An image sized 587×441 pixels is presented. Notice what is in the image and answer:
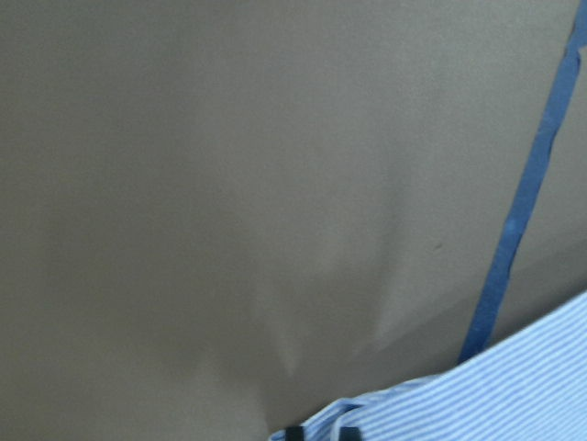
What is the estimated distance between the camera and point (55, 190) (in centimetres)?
14.7

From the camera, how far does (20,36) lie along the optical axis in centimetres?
14.9

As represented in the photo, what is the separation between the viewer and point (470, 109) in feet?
0.582

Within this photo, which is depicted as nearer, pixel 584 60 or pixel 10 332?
pixel 10 332

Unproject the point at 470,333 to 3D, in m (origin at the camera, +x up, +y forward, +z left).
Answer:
(-0.044, 0.172, -0.071)

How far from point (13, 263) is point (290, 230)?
96 millimetres

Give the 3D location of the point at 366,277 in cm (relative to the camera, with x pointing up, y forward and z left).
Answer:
(-2.1, 16.6, -2.8)

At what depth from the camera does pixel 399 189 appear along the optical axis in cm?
16.9

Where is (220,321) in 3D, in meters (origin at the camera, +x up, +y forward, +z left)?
(-0.036, 0.159, 0.027)

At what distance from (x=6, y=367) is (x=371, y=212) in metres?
0.141

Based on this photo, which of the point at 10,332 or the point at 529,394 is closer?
the point at 10,332

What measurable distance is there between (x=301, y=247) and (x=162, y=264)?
5.1cm

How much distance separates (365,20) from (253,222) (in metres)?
0.094

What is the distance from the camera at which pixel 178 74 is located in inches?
6.11

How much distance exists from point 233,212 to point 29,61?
8.8 cm

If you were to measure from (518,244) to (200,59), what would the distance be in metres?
0.145

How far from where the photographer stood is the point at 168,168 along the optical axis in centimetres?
15.3

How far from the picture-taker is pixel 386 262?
16.7 centimetres

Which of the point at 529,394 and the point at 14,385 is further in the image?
the point at 529,394

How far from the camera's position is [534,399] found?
179mm

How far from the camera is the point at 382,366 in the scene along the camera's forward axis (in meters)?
0.166
